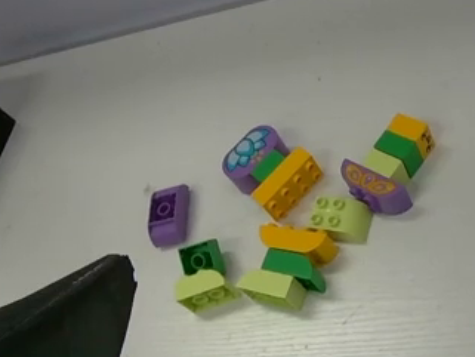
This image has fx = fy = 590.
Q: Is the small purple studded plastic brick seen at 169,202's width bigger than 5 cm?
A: no
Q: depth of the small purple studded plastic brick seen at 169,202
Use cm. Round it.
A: Looks like 58 cm.
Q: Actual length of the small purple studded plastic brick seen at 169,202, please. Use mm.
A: Maybe 57 mm.
